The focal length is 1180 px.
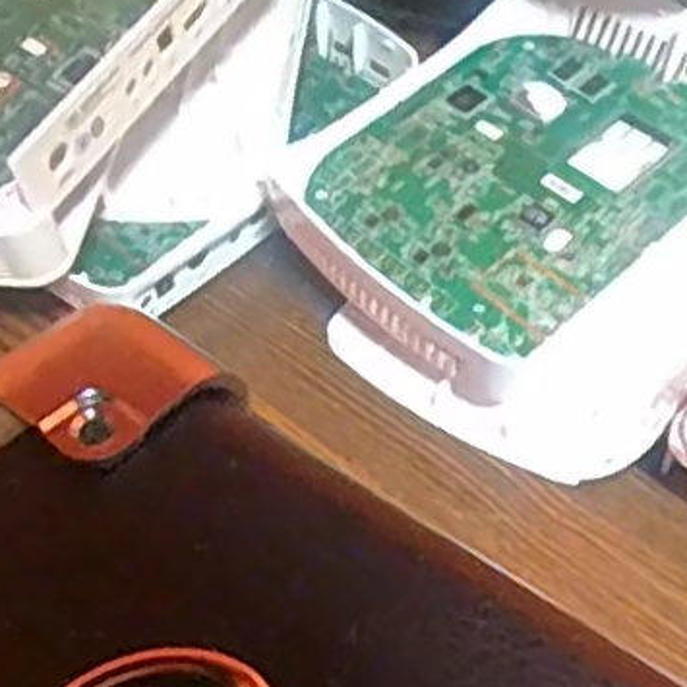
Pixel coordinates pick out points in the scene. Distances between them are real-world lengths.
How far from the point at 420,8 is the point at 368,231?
0.166m

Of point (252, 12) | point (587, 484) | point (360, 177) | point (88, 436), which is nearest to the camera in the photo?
point (88, 436)

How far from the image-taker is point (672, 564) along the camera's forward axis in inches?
14.73

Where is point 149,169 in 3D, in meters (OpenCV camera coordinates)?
(-0.077, -0.070, 0.468)

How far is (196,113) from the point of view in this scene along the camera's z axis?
18.50 inches

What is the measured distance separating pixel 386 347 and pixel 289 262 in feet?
0.191

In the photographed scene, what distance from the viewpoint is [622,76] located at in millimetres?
470

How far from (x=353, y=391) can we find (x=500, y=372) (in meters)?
0.065

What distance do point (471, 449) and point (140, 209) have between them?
0.162 meters

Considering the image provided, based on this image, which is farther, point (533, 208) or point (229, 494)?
point (533, 208)

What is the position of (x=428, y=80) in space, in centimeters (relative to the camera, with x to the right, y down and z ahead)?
(3.3, -10.2, 46.4)

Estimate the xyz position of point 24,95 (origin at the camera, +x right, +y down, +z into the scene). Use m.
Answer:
(-0.111, -0.087, 0.407)

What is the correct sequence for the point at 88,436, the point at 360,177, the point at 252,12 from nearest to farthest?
the point at 88,436 → the point at 360,177 → the point at 252,12

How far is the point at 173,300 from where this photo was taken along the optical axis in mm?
435

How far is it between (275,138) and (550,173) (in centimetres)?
10.2

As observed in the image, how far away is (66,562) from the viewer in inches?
5.69

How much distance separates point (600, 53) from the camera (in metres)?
0.477

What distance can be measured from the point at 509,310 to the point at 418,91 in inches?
4.21

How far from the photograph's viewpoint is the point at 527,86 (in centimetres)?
46.3

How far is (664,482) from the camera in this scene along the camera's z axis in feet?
1.280

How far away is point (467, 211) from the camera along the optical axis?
1.395 ft

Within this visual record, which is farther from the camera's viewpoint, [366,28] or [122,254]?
[366,28]

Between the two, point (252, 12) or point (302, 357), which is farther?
point (252, 12)
